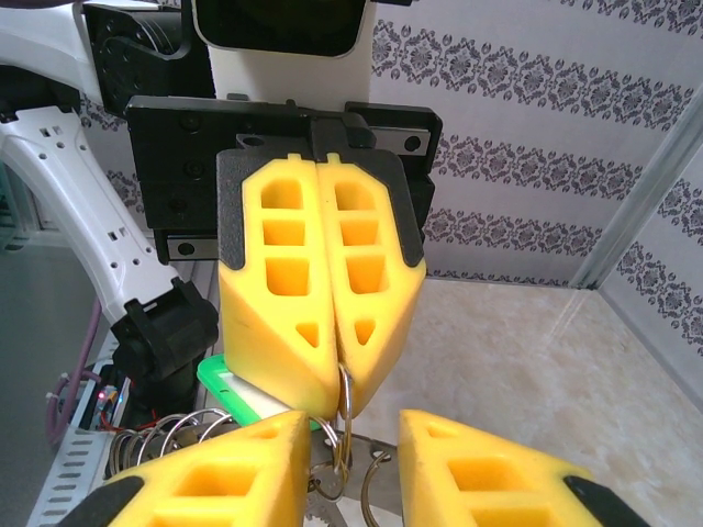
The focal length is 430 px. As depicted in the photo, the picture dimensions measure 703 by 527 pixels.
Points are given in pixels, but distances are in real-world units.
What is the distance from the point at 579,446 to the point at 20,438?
2.060 feet

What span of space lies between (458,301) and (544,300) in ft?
0.589

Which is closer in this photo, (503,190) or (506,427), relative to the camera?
(506,427)

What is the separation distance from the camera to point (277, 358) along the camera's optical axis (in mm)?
96

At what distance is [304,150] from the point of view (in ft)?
0.407

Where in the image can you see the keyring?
[347,408]

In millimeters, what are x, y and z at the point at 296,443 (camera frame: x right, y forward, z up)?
(-10, 77, -31)

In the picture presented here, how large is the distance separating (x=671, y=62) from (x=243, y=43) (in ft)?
2.552

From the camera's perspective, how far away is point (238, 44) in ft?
0.409

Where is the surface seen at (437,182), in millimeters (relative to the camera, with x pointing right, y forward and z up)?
(145, 731, 144)

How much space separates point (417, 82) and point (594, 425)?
534 mm

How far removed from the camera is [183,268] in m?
0.648

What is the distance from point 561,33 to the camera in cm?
60.4

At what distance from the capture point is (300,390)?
9.6 cm

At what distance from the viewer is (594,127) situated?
2.310 ft

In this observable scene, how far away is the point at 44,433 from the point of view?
1.393 feet

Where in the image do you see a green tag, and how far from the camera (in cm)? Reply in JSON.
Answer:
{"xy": [233, 389], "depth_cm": 11.0}

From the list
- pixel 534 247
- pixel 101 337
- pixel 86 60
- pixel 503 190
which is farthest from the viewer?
pixel 534 247

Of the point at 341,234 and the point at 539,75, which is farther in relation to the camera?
the point at 539,75
